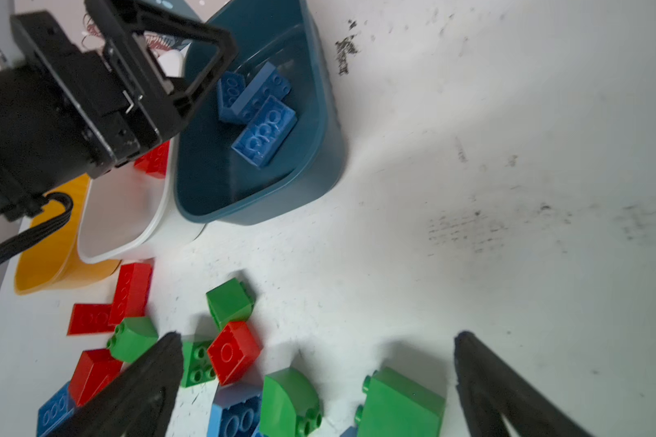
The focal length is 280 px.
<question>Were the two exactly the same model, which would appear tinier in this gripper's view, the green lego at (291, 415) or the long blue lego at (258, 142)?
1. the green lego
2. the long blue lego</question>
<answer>2</answer>
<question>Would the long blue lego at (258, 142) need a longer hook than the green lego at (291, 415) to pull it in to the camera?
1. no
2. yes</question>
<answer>2</answer>
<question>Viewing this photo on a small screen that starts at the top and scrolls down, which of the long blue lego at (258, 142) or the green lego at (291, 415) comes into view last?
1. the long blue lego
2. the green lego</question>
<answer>2</answer>
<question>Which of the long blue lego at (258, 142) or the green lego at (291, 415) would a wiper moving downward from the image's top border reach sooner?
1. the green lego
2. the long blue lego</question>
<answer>2</answer>
